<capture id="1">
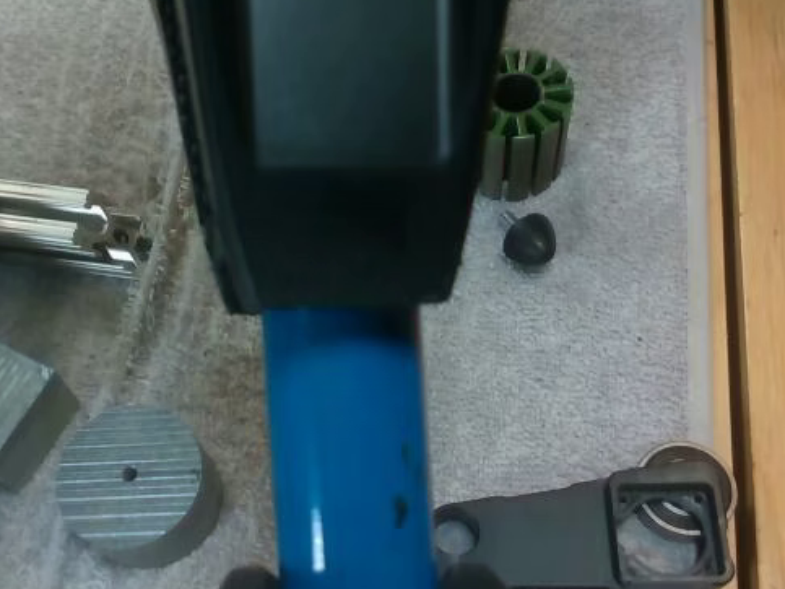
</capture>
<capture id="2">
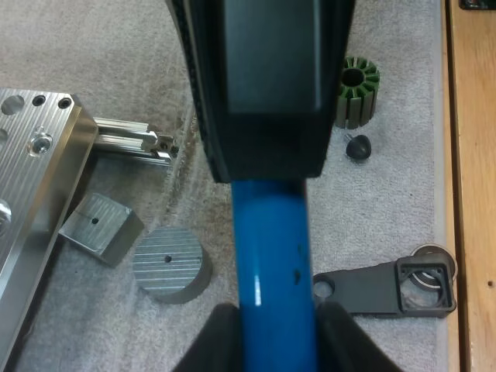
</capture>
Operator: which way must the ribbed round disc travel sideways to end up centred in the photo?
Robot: Right.
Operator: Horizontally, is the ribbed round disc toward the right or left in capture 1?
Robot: Left.
